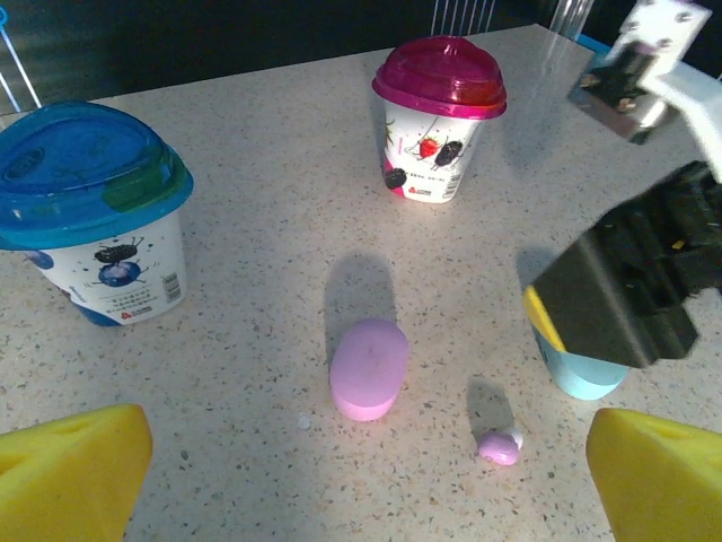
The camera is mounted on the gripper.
Prompt: Does the lilac case at (369, 366) have a width below 27mm? Answer yes or no.
Response: No.

Prompt: Direction check: does moving the lilac case at (369, 366) to the pink earbud mean going left or right in the image?
Response: right

Prompt: In image coordinates, must the lilac case at (369, 366) move up or down to reach the pink earbud?
Response: down

